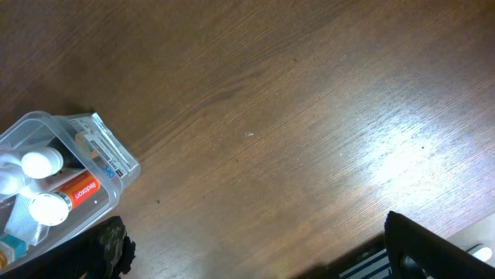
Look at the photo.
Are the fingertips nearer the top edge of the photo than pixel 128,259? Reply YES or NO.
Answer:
YES.
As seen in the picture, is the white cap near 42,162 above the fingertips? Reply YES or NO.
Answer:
YES.
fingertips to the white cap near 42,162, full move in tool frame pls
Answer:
Left by 0.207 meters, down by 0.056 meters, forward by 0.146 meters.
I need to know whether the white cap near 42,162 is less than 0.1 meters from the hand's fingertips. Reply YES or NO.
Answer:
NO.
